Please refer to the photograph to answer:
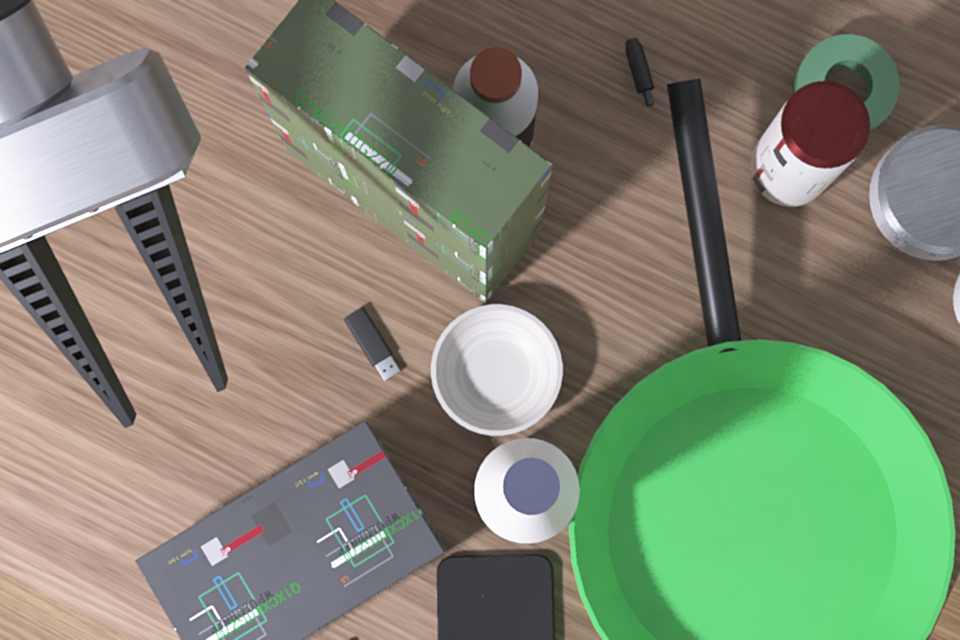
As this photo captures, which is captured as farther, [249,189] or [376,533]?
[249,189]

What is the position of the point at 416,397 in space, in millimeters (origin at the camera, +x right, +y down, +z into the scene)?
(-41, 51, 1189)

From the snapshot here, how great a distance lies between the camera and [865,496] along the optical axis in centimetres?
117.7

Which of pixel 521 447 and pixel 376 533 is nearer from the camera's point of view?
pixel 521 447

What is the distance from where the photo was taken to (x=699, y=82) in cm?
114.1

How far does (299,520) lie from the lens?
1.119 metres

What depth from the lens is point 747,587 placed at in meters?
1.170

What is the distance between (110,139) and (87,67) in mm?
419

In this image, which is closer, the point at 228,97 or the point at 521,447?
the point at 521,447

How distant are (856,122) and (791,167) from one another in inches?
1.94

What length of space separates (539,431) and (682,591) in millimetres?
138

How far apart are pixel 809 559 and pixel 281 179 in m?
0.424

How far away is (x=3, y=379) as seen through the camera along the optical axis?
119.1 centimetres

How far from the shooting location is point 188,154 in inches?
32.82

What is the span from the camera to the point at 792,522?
1175 mm

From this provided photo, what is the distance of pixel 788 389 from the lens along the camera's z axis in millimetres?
1181

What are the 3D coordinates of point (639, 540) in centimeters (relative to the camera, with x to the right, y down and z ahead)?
(10.3, 14.2, 117.4)
